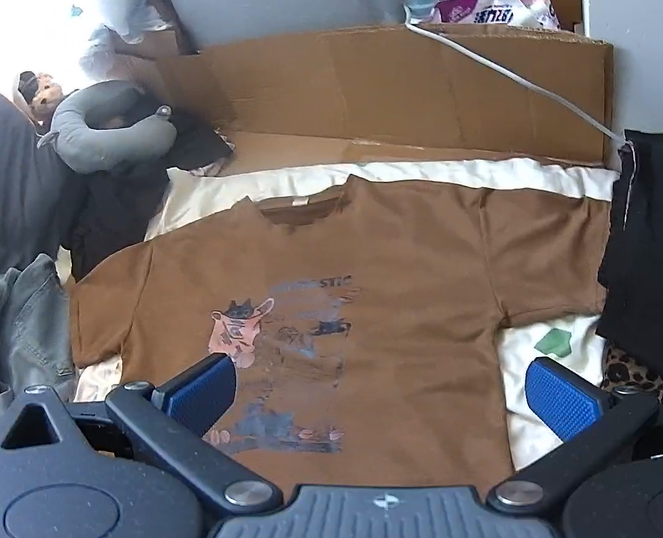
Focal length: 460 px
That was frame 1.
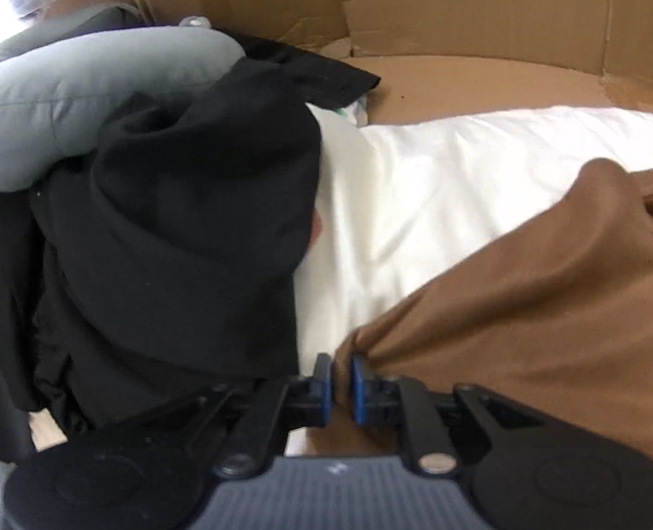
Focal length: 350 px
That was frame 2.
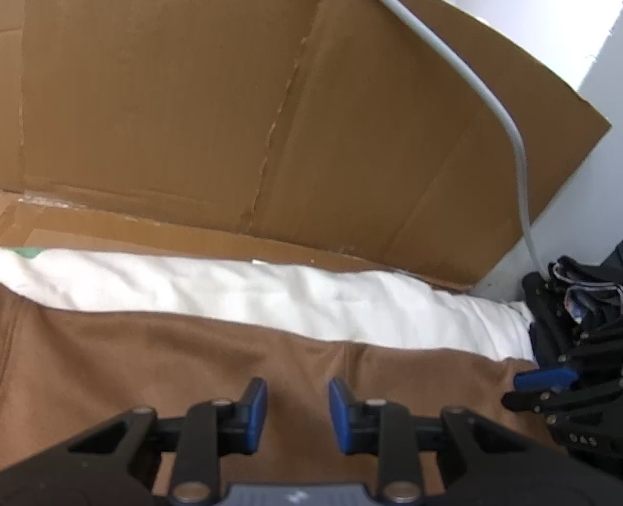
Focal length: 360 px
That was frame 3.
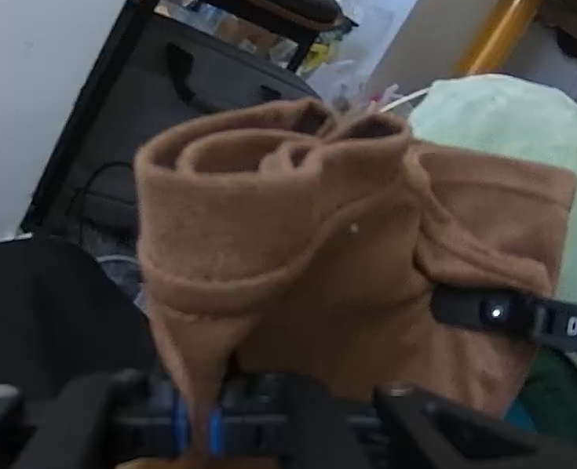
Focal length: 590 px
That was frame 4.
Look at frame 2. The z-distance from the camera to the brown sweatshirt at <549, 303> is 14 cm.
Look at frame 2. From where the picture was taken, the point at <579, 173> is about 16 cm away.
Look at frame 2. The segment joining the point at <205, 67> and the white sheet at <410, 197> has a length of 15 cm.
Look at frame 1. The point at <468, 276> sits 56 cm from the camera.
